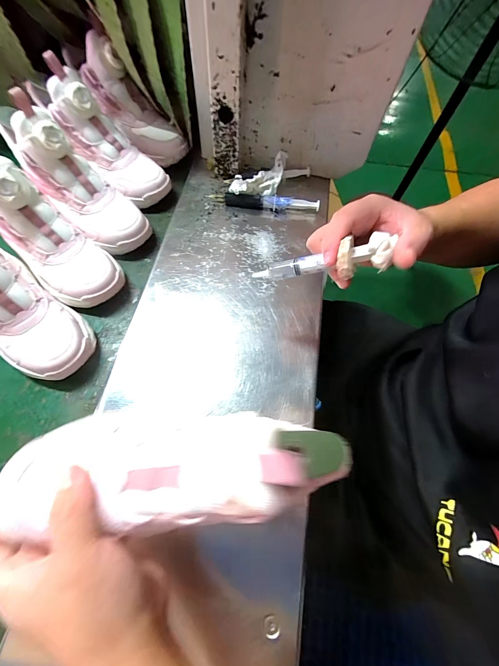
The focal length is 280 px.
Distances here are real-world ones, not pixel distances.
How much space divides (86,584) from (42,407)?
252mm

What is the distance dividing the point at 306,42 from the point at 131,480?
1.584ft

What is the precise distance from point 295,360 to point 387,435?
132mm

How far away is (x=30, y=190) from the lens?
331 mm

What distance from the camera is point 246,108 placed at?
1.342ft

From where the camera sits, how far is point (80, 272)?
0.364 m

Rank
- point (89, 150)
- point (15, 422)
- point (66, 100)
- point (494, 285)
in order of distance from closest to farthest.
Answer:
point (494, 285) → point (15, 422) → point (66, 100) → point (89, 150)

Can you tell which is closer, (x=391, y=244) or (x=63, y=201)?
(x=391, y=244)

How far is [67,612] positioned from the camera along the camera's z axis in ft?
0.461

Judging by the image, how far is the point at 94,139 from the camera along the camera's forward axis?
41.6cm

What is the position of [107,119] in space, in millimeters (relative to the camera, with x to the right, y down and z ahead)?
(-214, -320, 422)

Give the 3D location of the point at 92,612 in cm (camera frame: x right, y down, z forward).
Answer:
(-7.9, 14.1, 14.2)

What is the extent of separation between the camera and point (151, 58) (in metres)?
0.393

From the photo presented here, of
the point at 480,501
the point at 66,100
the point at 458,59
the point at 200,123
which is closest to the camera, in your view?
the point at 480,501

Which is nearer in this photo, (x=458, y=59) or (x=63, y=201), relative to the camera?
(x=63, y=201)

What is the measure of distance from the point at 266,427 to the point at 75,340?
26.3cm

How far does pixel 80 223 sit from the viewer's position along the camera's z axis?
15.99 inches

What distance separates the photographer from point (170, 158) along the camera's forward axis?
498 millimetres

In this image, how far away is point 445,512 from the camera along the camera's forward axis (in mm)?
235

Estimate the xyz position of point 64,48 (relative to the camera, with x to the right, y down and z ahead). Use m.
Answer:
(-0.298, -0.458, 0.453)

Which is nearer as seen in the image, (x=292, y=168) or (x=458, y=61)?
(x=292, y=168)

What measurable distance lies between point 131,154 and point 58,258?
21.5 cm

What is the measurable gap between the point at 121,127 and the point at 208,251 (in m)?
0.288
